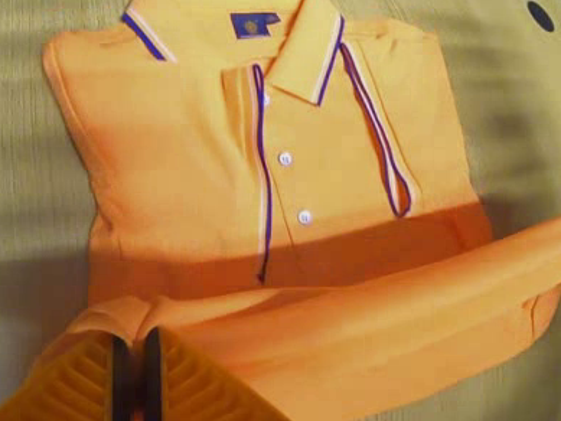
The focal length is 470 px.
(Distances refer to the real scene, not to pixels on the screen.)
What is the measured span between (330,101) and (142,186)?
16.0 centimetres

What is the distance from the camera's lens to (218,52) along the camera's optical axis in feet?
1.014

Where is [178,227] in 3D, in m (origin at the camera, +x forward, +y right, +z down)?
(0.269, -0.060, 0.012)

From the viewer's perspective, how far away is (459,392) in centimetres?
33.0

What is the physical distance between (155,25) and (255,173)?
140mm

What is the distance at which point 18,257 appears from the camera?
0.236 metres

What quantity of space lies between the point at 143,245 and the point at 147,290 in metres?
0.030

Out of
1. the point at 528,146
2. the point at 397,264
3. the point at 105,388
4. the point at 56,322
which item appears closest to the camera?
the point at 105,388

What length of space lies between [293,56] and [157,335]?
261mm

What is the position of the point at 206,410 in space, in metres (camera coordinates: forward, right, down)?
(0.107, -0.015, 0.058)

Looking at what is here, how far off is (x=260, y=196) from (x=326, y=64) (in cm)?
13.6

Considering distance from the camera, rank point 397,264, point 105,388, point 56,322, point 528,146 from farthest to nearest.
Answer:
point 528,146
point 397,264
point 56,322
point 105,388

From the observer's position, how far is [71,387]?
107mm

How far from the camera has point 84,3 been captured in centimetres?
28.5

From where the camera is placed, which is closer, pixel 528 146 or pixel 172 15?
pixel 172 15

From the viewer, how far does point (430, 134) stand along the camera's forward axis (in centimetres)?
37.2

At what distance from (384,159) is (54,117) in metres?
0.237

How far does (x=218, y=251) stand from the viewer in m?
0.275

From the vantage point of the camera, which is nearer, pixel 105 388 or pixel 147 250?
pixel 105 388

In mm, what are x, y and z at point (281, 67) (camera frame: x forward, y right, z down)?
(323, 5, -117)

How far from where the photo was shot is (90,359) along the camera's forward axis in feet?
0.398

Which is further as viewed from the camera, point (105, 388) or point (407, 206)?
point (407, 206)

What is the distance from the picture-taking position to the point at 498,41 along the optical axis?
47.6cm
